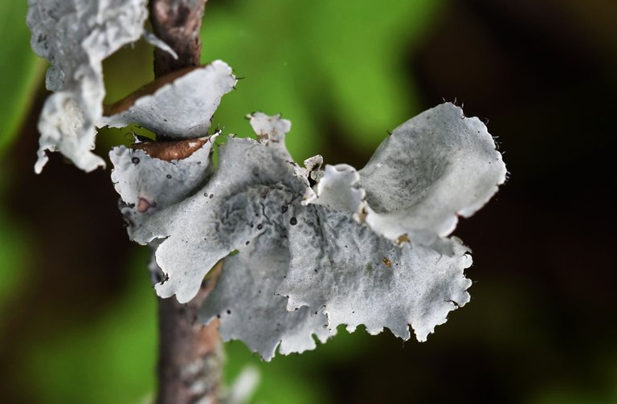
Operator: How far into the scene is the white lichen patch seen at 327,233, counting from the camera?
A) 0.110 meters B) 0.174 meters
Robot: A) 0.110 meters
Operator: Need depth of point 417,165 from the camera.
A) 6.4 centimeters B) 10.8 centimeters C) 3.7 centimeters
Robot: B) 10.8 centimeters
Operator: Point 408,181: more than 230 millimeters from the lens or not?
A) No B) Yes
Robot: A) No
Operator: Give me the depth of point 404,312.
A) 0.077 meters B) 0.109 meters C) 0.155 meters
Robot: B) 0.109 meters
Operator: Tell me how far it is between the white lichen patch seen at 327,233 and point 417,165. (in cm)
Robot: 1.3 centimeters
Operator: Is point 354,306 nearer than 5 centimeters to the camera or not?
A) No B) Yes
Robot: A) No
